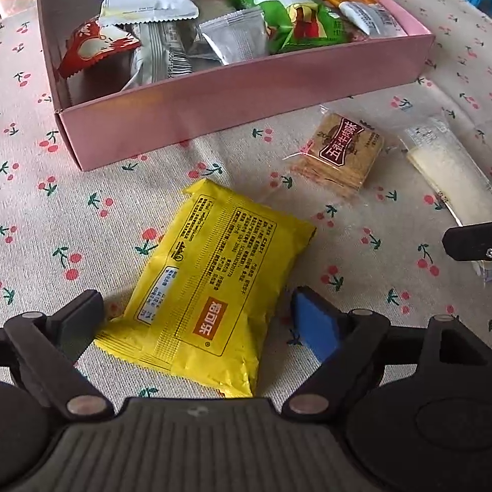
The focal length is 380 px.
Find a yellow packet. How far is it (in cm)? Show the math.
Location: (208, 294)
Edge pixels: (147, 263), (274, 311)
Span in the image = √((274 − 147)² + (311 − 263)²) = 136 px
True span ≈ 5.2 cm
Depth = focal length × true span / span in the image = 380 × 5.2 / 136 = 14.5 cm
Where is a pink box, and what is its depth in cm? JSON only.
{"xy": [236, 94], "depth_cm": 18.7}
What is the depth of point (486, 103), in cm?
22.6
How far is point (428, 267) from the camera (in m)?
0.161
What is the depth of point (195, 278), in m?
0.140
